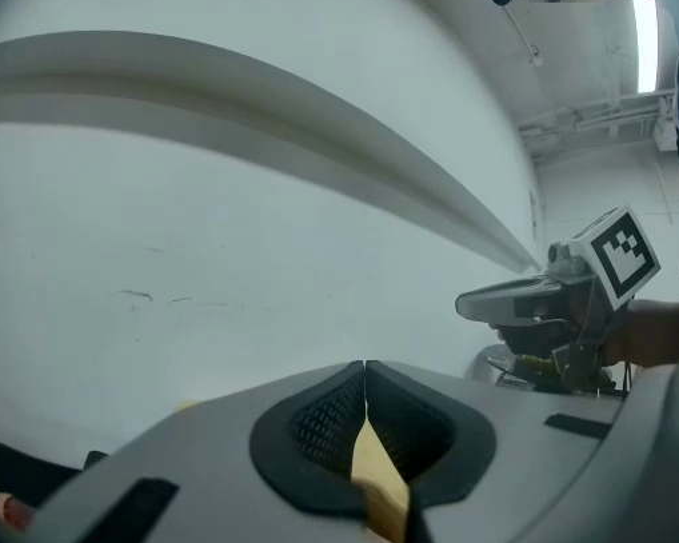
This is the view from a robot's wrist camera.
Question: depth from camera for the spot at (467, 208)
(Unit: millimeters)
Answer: 850 millimeters.

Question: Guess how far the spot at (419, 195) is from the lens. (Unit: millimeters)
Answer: 770 millimeters.

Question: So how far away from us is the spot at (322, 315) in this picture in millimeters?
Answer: 554 millimeters.

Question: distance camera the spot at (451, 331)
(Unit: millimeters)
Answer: 900 millimeters.

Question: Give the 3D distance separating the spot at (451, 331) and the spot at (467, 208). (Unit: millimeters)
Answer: 622 millimeters.

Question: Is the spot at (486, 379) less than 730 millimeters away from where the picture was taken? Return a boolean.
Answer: False

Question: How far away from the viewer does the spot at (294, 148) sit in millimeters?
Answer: 501 millimeters.

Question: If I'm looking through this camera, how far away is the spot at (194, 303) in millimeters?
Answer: 398 millimeters.

